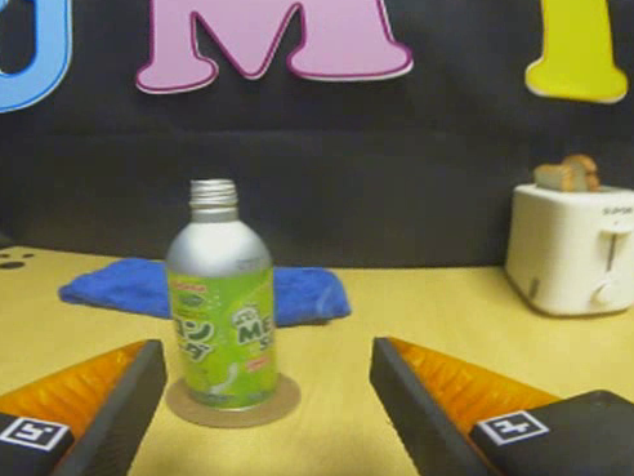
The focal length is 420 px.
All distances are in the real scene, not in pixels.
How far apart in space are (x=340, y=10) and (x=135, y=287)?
46.8 cm

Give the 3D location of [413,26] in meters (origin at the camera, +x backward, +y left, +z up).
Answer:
(-0.438, -0.129, 0.292)

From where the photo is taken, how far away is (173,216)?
57.9 cm

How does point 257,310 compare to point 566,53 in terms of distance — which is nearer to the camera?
point 257,310

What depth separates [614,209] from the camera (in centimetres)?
33.0

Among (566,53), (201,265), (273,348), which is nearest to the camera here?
(201,265)

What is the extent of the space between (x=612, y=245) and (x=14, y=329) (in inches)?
25.13

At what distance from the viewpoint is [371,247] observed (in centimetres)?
57.9

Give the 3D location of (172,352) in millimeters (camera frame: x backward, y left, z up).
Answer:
(-346, 129, -122)

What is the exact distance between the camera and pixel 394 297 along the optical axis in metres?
0.49

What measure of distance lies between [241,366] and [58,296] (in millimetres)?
352

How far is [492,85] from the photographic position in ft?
1.50

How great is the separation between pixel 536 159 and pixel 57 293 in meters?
0.68

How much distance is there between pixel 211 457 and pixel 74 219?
0.55m

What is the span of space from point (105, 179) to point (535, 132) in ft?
2.06

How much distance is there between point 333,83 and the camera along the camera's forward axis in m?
0.48

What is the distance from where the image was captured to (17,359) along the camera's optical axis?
289 mm

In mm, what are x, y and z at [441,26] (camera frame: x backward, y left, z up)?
(-434, -167, 292)

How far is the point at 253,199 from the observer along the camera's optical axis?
21.96 inches

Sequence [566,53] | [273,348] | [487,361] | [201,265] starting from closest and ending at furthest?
[201,265] → [273,348] → [487,361] → [566,53]

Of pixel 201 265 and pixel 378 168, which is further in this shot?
pixel 378 168

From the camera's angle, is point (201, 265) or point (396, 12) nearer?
point (201, 265)

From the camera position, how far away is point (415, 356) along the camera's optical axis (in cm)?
13.7
